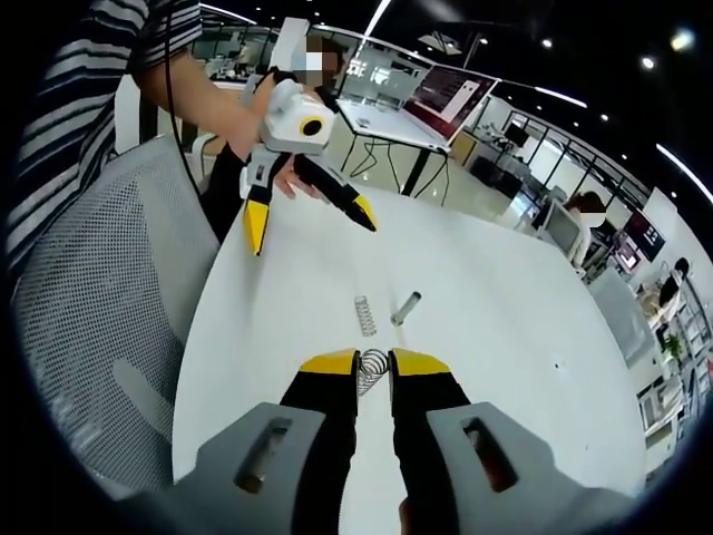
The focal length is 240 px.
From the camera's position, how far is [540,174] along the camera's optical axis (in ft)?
13.293

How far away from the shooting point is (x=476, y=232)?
25.77 inches

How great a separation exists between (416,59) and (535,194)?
3935 millimetres

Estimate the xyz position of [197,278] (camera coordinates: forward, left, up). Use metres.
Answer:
(0.248, 0.217, -0.029)

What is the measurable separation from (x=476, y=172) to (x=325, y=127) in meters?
4.930

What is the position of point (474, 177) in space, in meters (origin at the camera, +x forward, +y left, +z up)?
(4.270, -2.188, 1.576)

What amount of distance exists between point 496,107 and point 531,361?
6101 mm

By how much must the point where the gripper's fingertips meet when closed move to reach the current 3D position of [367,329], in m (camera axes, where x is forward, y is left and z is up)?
(0.162, 0.003, -0.031)

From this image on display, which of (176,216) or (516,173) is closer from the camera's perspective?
(176,216)

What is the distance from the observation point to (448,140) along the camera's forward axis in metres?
0.545

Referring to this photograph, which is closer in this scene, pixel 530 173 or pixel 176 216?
pixel 176 216

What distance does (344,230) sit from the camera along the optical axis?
0.432m

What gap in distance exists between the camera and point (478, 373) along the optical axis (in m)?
0.281

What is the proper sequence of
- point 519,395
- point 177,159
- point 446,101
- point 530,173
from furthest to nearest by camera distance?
point 530,173 > point 446,101 > point 519,395 > point 177,159

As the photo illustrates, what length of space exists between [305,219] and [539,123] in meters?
6.195

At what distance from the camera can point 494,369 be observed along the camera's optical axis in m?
0.296

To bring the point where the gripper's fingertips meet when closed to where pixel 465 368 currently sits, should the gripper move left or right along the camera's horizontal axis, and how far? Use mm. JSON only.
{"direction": "right", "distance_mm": 134}

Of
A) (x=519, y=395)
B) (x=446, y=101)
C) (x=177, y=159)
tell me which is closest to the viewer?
(x=177, y=159)

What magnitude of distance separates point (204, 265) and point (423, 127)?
677mm

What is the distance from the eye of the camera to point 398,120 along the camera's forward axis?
64.3cm

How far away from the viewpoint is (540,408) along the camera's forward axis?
0.822 feet

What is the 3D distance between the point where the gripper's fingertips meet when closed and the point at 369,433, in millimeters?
129

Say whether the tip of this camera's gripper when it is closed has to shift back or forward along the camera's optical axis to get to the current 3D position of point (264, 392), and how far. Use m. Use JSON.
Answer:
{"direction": "forward", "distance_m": 0.059}

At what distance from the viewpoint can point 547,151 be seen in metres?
3.823

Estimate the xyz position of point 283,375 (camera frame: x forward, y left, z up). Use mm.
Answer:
(206, 83, -121)

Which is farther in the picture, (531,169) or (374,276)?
(531,169)

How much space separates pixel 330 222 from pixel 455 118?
1.467 ft
